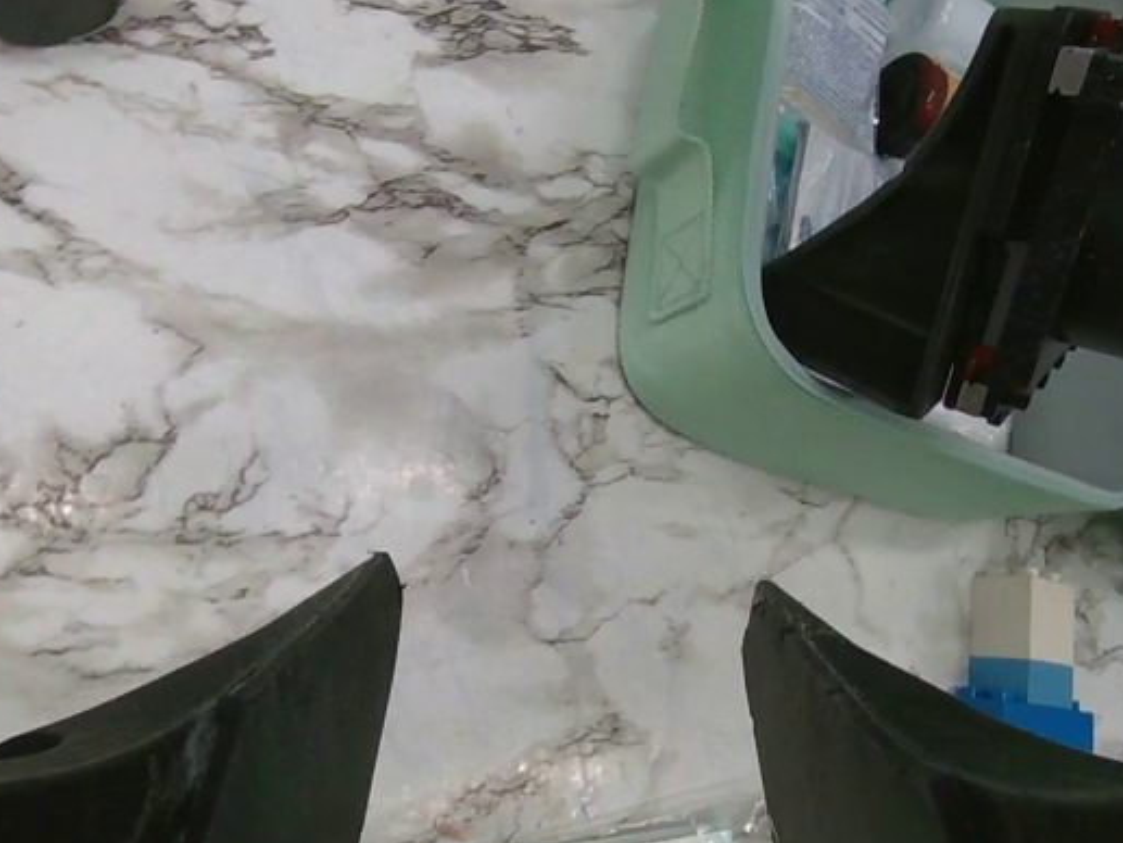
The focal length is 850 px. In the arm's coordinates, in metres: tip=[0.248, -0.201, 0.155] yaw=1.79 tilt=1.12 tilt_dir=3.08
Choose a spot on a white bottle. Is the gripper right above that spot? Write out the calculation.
White bottle: at (937, 11)
Where the gripper would land: (361, 619)
Error right in the picture: about 0.224 m
Error up in the picture: about 0.266 m
Picture right, in the arm's axes = (cos(yaw), sin(yaw)) = (cos(1.79), sin(1.79)) = (-0.217, 0.976)
Picture up, in the arm's axes = (-sin(yaw), cos(yaw)) = (-0.976, -0.217)
Move = error right * picture right + error up * picture up = 0.224 * (-0.217, 0.976) + 0.266 * (-0.976, -0.217) = (-0.308, 0.161) m
Goal = tip + move = (0.248, -0.201) + (-0.308, 0.161) = (-0.060, -0.040) m
Distance to move = sqrt((-0.308)^2 + 0.161^2) = 0.348 m
Lined up (within 0.02 m)? 0.348 >= 0.02, so no
